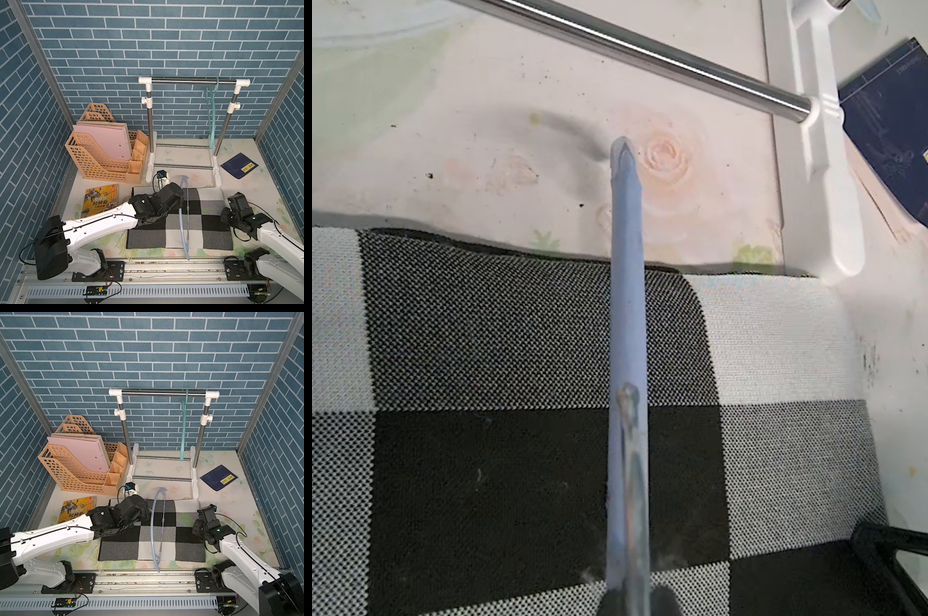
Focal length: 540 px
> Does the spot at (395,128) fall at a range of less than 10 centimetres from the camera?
nope
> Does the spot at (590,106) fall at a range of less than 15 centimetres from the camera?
nope
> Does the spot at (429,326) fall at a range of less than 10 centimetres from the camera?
nope
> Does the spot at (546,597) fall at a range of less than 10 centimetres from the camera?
nope
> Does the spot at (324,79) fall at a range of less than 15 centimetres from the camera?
nope
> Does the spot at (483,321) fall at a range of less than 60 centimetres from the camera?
yep
